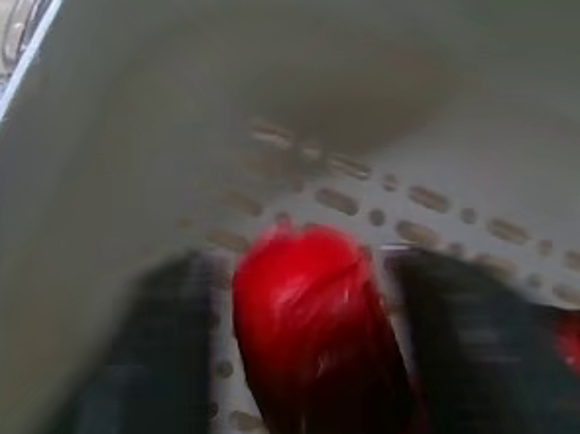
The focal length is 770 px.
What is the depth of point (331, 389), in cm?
8.9
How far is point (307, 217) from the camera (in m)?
0.147
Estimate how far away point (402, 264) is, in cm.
9.4
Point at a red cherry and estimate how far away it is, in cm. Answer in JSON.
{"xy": [319, 346], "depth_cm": 8.8}
